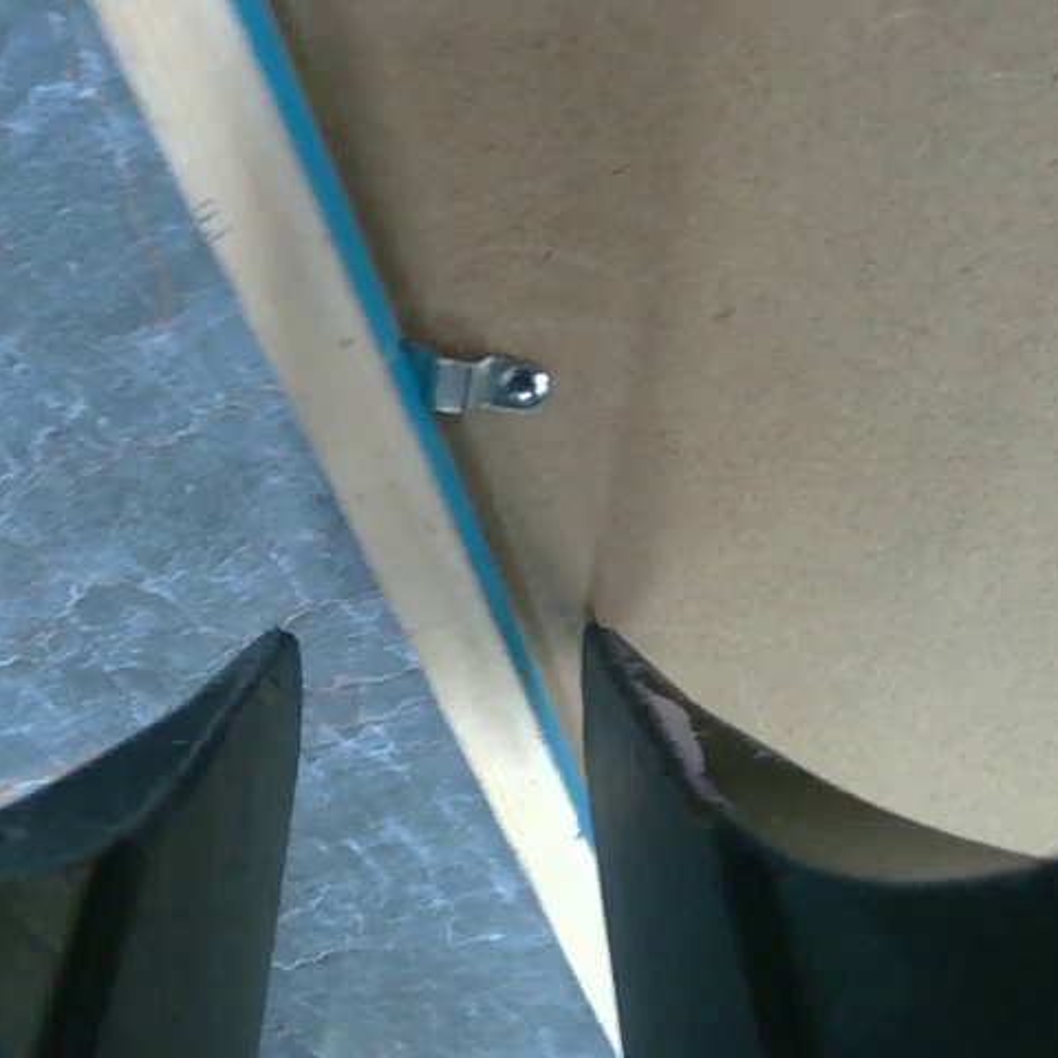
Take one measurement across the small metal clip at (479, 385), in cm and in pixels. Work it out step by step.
True size ≈ 1.7 cm
Edge pixels: (427, 379), (547, 393)
Size in the image = √((547 − 427)² + (393 − 379)²) = 121 px
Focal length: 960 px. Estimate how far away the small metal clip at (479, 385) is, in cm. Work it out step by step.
Distance from the camera = focal length × true size / size in the image = 960 × 1.7 / 121 = 13.5 cm
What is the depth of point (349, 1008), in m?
0.262
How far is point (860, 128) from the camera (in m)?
0.110
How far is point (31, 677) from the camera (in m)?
0.194
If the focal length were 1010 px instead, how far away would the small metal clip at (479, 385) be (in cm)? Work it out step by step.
Distance from the camera = focal length × true size / size in the image = 1010 × 1.7 / 121 = 14.2 cm
